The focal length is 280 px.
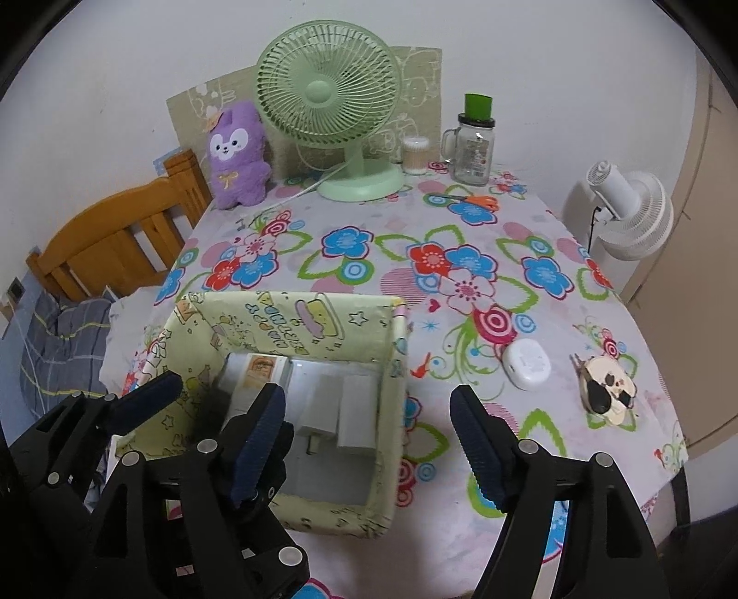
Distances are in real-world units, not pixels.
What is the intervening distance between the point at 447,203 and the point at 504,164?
1.038 ft

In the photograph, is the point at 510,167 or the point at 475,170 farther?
the point at 510,167

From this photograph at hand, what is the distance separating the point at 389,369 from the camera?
0.167 meters

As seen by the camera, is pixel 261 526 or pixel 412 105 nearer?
pixel 261 526

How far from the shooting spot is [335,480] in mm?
200

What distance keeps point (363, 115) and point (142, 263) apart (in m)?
0.769

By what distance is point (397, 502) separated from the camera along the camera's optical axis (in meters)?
0.192

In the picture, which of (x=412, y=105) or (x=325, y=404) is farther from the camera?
(x=412, y=105)

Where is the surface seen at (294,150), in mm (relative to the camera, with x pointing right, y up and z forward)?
(-160, 366, 538)

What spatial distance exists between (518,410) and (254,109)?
0.650 metres

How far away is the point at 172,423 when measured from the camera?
0.612 feet

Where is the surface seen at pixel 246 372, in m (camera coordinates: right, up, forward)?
(-0.111, -0.053, 0.244)

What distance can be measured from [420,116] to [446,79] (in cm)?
11.0

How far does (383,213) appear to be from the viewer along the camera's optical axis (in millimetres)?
444

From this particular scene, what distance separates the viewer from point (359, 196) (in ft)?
1.541

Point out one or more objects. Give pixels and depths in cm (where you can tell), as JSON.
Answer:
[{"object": "white fan", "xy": [632, 212]}, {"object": "white remote", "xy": [256, 373], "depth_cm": 24.2}, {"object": "white oval case", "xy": [526, 364], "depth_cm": 23.5}, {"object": "white charger plug", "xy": [323, 406], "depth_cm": 20.3}, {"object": "green fan", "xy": [328, 102], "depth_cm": 30.1}, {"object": "white block", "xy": [358, 415], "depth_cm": 19.2}]

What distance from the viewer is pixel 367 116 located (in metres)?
0.331

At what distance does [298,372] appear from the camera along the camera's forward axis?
10.49 inches
